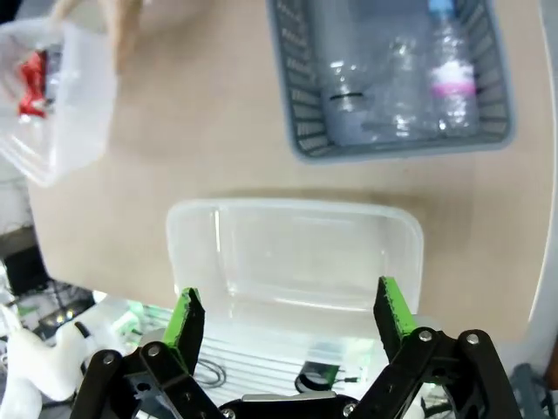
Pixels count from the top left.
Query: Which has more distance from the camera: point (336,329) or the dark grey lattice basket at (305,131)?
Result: The farther one is point (336,329).
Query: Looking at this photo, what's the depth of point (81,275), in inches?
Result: Point (81,275) sits about 27.6in away.
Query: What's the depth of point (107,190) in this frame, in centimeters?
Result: About 58.4cm from the camera.
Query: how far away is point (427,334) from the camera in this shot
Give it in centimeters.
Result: It's about 9.4cm away.
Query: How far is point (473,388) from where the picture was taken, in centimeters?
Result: The camera is 7.3cm from point (473,388).
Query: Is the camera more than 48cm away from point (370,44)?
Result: No.
